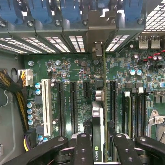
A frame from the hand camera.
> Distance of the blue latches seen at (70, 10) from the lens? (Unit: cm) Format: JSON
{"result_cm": 8.8}
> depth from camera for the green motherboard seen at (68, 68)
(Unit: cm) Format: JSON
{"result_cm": 21.2}
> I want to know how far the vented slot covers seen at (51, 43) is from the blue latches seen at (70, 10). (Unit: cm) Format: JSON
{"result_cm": 6.0}
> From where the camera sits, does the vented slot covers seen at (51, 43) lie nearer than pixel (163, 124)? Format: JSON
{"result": true}
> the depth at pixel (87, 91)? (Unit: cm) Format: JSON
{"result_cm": 20.7}
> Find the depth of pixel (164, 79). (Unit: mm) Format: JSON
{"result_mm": 205}
